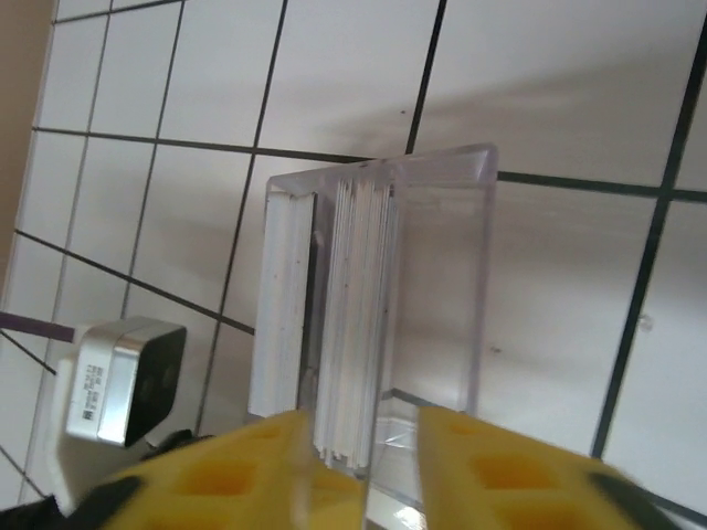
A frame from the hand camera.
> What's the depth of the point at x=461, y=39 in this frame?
7.4 inches
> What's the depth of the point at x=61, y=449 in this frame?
6.1 inches
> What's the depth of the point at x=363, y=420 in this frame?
5.3 inches
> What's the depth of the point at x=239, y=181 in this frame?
10.1 inches
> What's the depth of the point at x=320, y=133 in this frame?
8.9 inches
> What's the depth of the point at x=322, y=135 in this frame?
8.9 inches
